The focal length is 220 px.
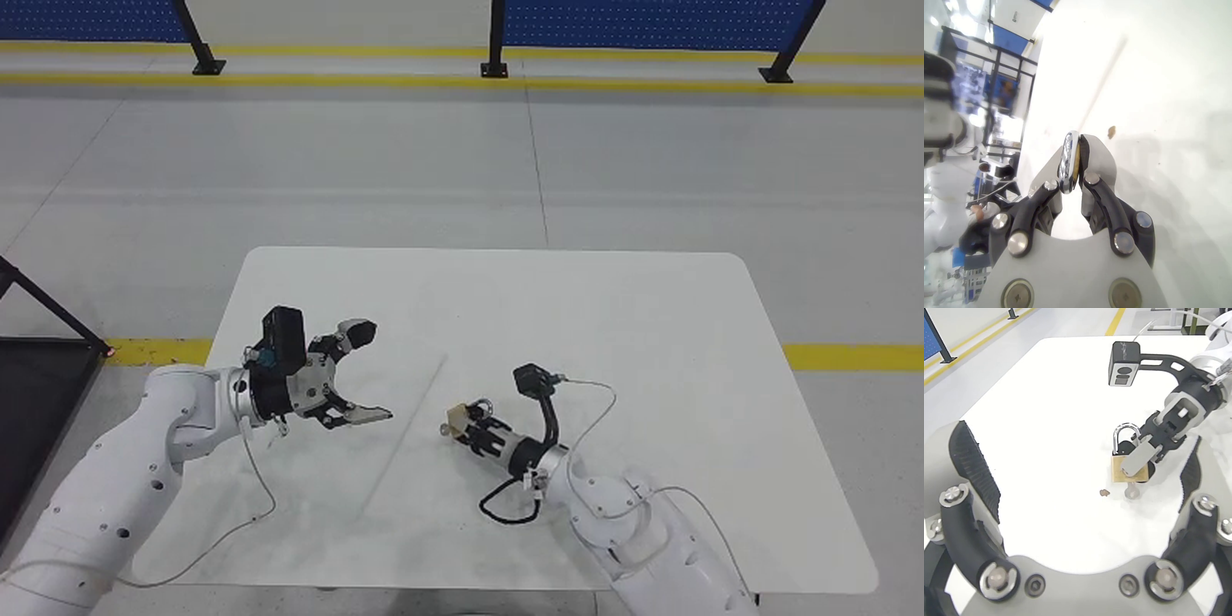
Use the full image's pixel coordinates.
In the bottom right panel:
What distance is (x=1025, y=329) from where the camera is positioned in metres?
2.779

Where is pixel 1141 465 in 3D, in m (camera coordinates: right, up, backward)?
(0.074, -0.004, -0.258)

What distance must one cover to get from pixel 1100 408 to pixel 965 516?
1.273ft

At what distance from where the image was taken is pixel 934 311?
6.892 ft

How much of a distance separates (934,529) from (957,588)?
23.0 centimetres

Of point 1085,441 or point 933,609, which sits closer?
point 933,609

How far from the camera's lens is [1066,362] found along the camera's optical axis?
0.592 meters

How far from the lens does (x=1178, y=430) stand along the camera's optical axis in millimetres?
239

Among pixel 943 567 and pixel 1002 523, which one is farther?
pixel 1002 523

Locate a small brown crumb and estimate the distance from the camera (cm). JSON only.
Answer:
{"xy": [1102, 493], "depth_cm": 31.8}

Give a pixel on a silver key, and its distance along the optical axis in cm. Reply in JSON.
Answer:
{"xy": [1132, 493], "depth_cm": 30.9}

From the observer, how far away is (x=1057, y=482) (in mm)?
341

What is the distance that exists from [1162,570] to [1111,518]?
0.768 feet

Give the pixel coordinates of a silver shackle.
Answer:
[1126,433]

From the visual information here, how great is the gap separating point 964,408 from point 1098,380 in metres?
1.579

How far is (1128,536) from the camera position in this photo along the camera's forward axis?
0.274m

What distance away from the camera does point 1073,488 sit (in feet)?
1.080

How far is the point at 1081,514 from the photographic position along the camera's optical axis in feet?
0.993

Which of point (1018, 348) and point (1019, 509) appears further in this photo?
point (1018, 348)

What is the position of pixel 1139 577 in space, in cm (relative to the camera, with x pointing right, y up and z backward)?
(1.7, -3.2, -6.5)

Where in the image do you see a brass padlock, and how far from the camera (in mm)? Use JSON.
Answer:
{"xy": [1120, 474], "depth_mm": 275}
